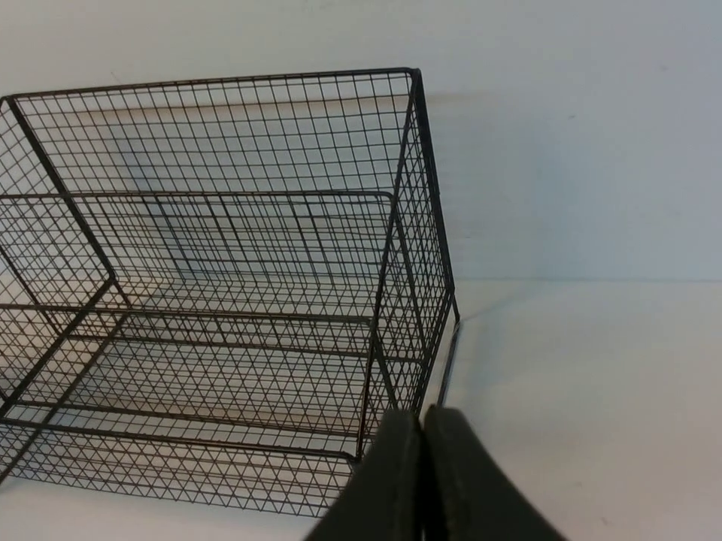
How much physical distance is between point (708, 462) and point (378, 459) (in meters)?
0.440

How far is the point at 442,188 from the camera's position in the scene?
0.600 m

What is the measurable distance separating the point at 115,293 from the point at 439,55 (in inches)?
17.65

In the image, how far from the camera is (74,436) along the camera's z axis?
61.4 centimetres

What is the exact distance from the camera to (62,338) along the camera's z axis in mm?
711

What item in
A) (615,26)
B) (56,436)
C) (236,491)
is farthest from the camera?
(56,436)

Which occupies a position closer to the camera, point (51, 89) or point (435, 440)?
point (435, 440)

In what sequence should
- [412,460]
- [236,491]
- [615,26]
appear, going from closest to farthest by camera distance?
[412,460] → [615,26] → [236,491]

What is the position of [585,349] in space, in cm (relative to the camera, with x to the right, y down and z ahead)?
(18.6, 6.5, 55.6)

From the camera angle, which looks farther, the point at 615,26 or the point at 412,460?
the point at 615,26

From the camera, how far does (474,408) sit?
0.536 meters

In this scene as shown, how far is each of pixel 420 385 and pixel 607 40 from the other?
285 millimetres

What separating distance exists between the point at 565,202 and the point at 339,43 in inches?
8.93

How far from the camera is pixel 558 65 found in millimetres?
495

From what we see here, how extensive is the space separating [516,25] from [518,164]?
0.118 m

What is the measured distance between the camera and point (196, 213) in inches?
26.68

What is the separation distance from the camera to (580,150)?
536 millimetres

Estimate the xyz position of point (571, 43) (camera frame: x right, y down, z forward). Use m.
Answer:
(0.149, -0.161, 0.482)

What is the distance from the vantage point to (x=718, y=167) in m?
0.511

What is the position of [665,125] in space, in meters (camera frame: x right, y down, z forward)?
(0.227, -0.109, 0.501)

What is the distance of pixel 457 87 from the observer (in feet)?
1.739

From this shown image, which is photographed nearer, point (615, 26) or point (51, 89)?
point (615, 26)

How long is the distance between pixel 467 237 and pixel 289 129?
18.7cm
